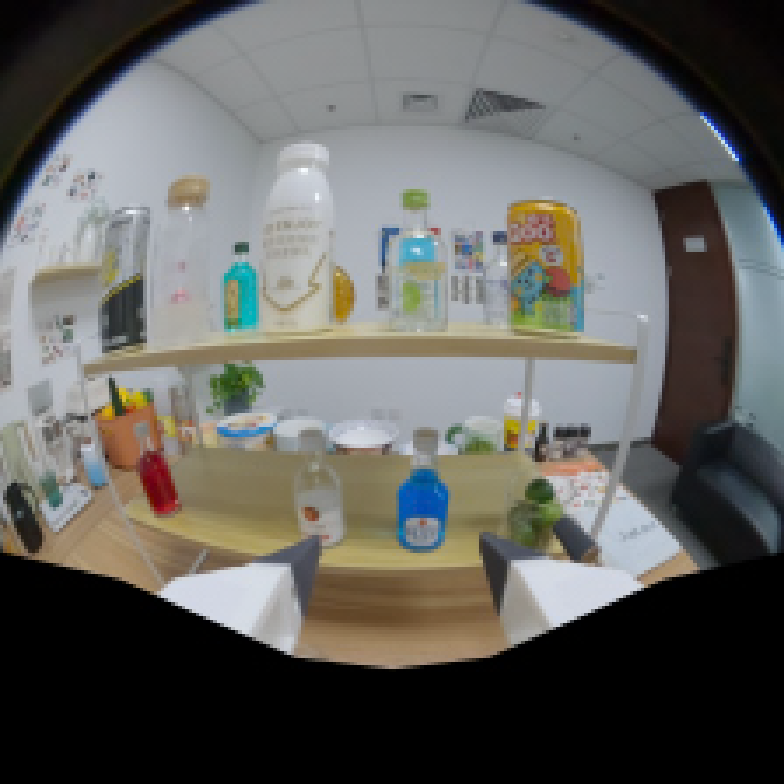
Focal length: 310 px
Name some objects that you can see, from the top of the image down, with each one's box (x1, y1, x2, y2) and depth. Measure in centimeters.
white bottle: [259, 144, 332, 332]; 17.7 cm
clear bottle with tan cap: [147, 175, 210, 346]; 17.5 cm
clear bottle with green cap: [388, 189, 448, 332]; 16.9 cm
yellow soda can: [508, 200, 584, 332]; 15.3 cm
clear glass bottle: [483, 231, 511, 329]; 26.2 cm
clear glass bottle: [224, 242, 259, 332]; 27.5 cm
green potted plant: [206, 364, 262, 416]; 135.1 cm
clear glass bottle: [172, 385, 196, 455]; 63.8 cm
red liquid bottle: [133, 424, 182, 518]; 22.2 cm
blue liquid bottle: [399, 427, 448, 553]; 21.2 cm
white bottle: [294, 430, 346, 546]; 21.2 cm

